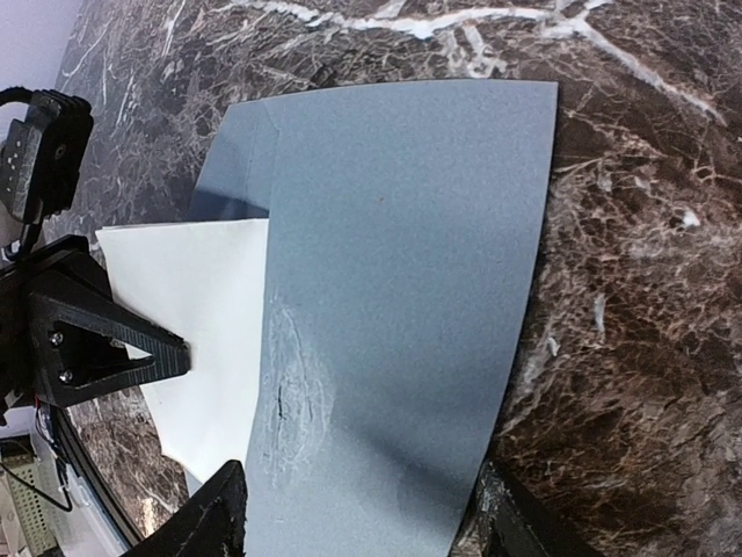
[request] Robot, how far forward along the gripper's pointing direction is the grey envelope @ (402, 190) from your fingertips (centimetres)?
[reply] approx. 4.6 cm
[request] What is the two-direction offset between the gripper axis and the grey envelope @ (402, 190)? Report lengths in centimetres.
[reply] right: 1.1 cm / up: 6.3 cm
